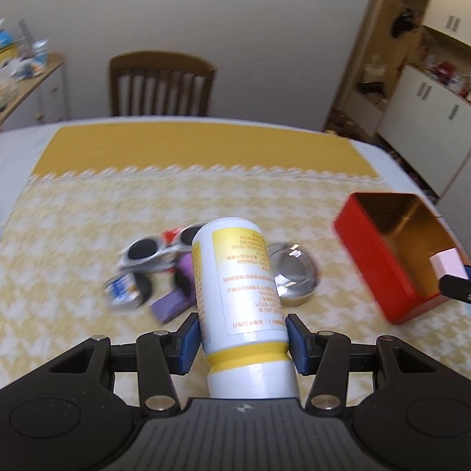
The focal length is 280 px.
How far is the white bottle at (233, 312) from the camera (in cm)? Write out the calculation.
True span ≈ 3.9 cm
Endpoints: (199, 317), (281, 305)
Span in pixels = sqrt((281 - 199)^2 + (317 - 305)^2) = 83 px
Depth = focal length * true span / span in pixels = 280 * 3.9 / 83 = 13.2 cm
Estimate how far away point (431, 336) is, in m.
0.310
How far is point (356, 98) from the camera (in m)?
2.528
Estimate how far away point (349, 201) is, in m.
0.359
